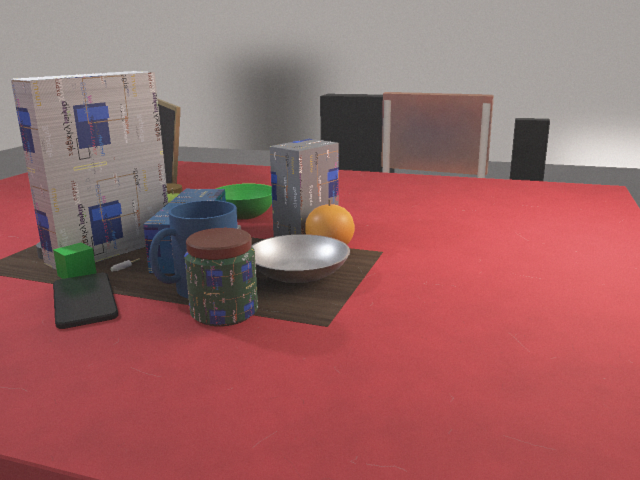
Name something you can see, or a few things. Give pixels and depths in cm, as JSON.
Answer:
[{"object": "jar", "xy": [221, 276], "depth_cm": 67.3}, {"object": "box", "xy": [92, 159], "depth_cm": 86.6}]

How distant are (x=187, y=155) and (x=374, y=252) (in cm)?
492.4

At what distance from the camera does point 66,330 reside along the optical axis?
0.698 metres

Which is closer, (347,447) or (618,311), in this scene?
(347,447)

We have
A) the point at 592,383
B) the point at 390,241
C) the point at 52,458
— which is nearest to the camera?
the point at 52,458

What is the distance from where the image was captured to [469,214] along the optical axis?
3.661ft

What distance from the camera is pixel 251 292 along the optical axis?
704 mm

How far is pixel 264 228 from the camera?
3.459 ft

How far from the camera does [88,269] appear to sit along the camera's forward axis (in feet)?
2.787

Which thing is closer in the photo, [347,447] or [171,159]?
[347,447]

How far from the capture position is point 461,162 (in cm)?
226.0

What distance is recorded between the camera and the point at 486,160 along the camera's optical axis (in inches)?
87.33

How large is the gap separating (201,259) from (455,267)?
38.6 cm

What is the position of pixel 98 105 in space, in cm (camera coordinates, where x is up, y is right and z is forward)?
(19.6, -32.2, 85.6)

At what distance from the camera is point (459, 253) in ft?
3.018

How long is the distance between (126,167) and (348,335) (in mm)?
464

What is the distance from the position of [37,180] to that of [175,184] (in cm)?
32.0

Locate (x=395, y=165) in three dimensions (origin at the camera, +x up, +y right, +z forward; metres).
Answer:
(0.301, 0.305, 2.374)
